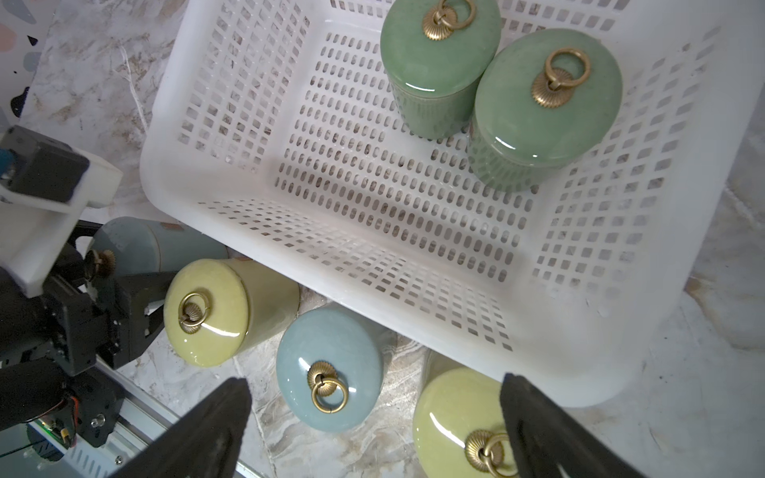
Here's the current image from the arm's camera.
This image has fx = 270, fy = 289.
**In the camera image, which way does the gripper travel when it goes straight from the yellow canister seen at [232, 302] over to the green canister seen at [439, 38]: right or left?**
right

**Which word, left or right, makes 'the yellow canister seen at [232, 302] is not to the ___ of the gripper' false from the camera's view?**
left

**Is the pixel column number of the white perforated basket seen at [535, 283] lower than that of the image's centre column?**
no

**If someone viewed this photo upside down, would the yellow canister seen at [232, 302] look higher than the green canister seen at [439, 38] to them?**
yes

